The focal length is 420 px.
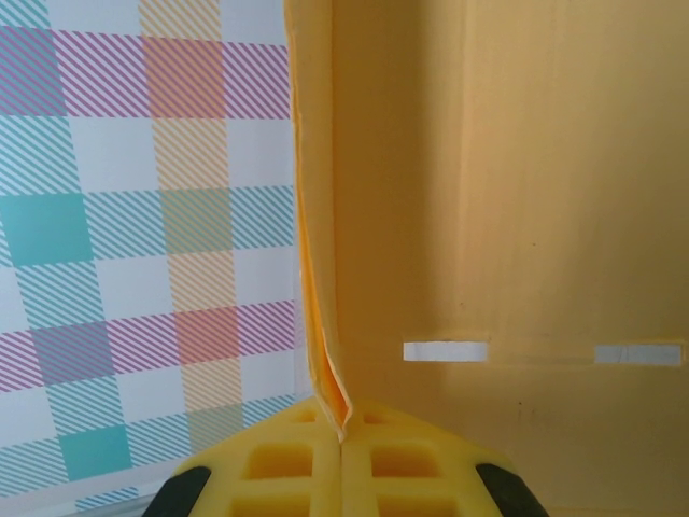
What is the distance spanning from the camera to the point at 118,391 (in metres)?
0.611

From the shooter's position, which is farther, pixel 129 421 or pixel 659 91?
pixel 129 421

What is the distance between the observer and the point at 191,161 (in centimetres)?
53.3

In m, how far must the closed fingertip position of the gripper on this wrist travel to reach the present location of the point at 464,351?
0.033

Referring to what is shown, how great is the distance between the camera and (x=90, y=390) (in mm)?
597

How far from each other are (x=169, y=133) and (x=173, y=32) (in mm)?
112

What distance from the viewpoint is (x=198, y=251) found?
57.6 cm

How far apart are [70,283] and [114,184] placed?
0.144m

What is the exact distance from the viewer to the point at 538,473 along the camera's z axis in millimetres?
101

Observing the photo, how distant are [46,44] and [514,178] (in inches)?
21.33

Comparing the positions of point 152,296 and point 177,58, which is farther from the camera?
point 152,296

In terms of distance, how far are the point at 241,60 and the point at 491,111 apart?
488 mm

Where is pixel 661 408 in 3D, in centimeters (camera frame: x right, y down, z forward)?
(7.5, 3.5, 9.7)

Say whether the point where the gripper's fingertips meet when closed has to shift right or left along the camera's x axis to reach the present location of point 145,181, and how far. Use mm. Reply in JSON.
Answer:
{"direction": "left", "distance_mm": 241}

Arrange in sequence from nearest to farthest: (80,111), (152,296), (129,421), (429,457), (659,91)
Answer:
(429,457) → (659,91) → (80,111) → (152,296) → (129,421)

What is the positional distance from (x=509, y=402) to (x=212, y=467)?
0.229 feet

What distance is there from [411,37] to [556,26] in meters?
0.032

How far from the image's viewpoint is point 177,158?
52.7 centimetres

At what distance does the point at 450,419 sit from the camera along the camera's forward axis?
0.327ft

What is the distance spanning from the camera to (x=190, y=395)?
25.52 inches

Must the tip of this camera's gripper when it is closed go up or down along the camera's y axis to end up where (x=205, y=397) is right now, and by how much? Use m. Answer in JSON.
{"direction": "down", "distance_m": 0.180}

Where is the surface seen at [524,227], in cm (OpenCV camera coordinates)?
(4.4, -0.8, 9.9)

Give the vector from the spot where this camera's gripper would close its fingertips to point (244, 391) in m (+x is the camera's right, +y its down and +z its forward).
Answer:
(-0.150, 0.175, 0.582)

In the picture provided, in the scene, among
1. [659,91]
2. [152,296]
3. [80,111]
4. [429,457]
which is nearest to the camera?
[429,457]

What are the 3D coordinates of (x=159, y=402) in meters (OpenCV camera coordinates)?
(-0.271, 0.216, 0.637)

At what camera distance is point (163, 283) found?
575 millimetres

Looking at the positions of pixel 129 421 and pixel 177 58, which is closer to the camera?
pixel 177 58
